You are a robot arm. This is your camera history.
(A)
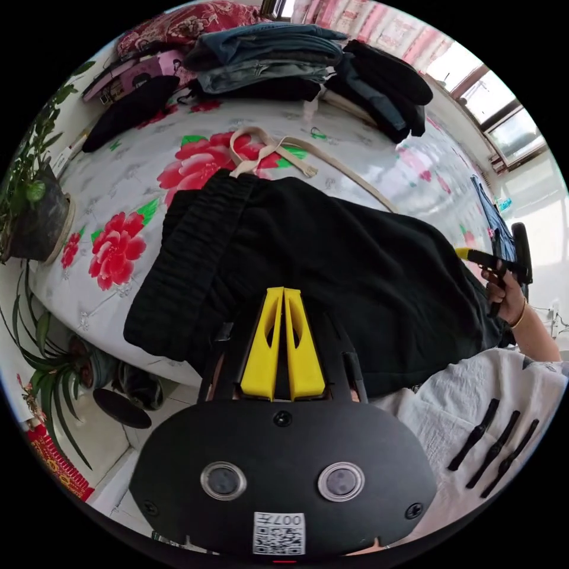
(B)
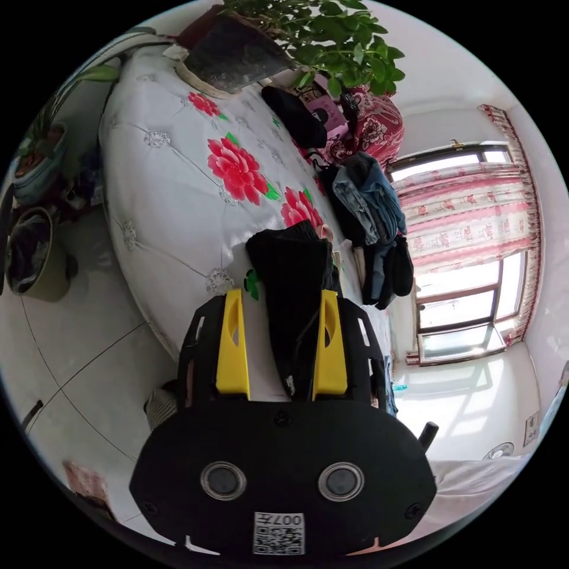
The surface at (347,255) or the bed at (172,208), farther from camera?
the surface at (347,255)

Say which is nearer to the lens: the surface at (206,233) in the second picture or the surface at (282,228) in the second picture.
the surface at (206,233) in the second picture

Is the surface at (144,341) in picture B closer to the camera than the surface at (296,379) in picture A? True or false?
false

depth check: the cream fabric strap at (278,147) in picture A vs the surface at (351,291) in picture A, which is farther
the cream fabric strap at (278,147) in picture A

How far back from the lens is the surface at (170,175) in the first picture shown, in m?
about 0.176 meters

